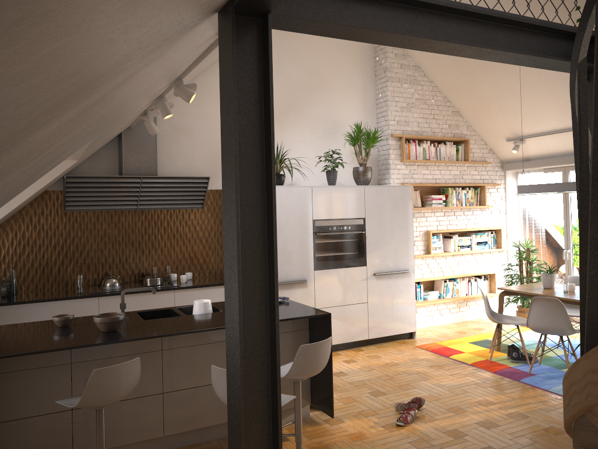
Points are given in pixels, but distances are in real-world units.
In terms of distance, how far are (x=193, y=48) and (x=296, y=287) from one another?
4036 millimetres

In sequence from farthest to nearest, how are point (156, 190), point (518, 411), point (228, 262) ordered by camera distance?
1. point (156, 190)
2. point (518, 411)
3. point (228, 262)

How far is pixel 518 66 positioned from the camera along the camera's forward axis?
645 centimetres

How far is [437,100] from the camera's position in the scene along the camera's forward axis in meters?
7.65

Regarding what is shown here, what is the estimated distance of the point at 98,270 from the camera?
5.74 m

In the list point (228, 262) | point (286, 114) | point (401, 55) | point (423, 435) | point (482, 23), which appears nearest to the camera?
point (228, 262)

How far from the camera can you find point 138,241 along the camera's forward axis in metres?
5.94

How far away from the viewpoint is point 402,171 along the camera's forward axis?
7325 millimetres

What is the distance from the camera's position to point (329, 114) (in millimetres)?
7143

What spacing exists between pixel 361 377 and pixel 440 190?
3.72 meters

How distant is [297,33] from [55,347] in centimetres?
515

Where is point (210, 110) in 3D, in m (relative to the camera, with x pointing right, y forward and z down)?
(-1.09, 6.37, -1.13)

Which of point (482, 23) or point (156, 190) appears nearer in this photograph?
point (482, 23)

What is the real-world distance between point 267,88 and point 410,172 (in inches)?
234

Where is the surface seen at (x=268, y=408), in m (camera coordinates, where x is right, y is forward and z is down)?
(-0.10, 1.70, 0.68)

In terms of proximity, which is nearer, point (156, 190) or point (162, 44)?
point (162, 44)

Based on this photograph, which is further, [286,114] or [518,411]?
[286,114]

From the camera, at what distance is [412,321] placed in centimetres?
671

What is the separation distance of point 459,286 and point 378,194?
235 cm

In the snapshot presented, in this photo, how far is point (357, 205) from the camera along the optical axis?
637 cm

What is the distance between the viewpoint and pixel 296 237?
5983mm

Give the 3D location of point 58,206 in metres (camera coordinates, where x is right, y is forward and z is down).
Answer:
(-2.59, 5.58, 0.04)

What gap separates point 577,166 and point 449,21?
0.76 meters
